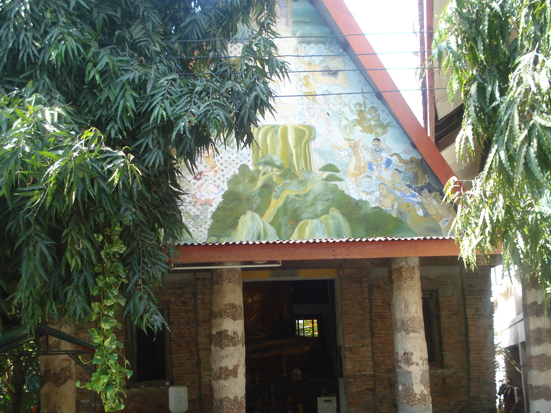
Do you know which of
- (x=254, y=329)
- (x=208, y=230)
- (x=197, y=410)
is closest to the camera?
(x=208, y=230)

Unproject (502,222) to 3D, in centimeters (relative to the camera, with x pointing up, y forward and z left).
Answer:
(-16, 633, -218)

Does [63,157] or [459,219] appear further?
[459,219]

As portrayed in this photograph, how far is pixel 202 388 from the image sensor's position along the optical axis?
1198 cm

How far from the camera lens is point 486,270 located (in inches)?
519

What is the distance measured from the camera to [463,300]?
513 inches

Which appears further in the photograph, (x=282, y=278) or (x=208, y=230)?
(x=282, y=278)

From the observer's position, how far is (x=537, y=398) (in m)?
9.98

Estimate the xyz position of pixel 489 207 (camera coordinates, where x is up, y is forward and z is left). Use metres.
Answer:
(-0.01, 6.45, -2.09)

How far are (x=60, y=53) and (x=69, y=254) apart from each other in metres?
2.04

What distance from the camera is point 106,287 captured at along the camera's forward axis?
672 cm

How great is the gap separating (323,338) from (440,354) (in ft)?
15.1

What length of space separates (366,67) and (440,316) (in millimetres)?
5369

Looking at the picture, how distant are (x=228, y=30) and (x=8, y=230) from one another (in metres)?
3.75

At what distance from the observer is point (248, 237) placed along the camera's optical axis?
9734mm

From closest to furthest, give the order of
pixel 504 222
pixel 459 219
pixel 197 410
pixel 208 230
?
pixel 504 222 < pixel 459 219 < pixel 208 230 < pixel 197 410

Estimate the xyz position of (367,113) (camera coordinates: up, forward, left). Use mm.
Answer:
(1466, 10461, -1449)

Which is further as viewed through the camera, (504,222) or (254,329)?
(254,329)

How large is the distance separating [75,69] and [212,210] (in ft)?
10.9

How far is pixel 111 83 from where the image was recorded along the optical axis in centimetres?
707

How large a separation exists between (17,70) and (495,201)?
5.15 metres

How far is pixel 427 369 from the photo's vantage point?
9746 millimetres

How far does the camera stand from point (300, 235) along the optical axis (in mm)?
9839
